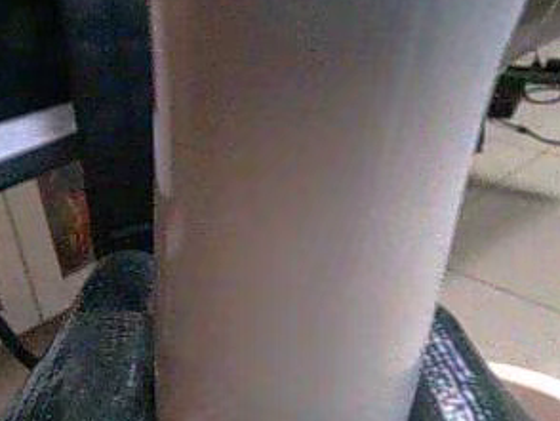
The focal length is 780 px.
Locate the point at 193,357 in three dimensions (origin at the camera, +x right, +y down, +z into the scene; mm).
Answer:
(-7, 11, 60)

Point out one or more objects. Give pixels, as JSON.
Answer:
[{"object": "broom", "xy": [326, 145]}]

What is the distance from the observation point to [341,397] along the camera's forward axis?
0.058 m

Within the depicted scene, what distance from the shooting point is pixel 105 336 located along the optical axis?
0.068 m

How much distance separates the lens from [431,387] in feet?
0.215

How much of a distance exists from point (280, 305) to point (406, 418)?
0.017 m

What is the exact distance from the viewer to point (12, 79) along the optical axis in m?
0.436

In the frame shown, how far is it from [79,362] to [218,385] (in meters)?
0.014

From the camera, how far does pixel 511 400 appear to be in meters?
0.067

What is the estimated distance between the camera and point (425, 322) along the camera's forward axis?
0.061 m

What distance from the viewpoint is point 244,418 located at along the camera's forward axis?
0.194 feet

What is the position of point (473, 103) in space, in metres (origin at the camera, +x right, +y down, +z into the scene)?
(0.014, -0.008, 0.058)

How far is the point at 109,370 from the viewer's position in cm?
6.5
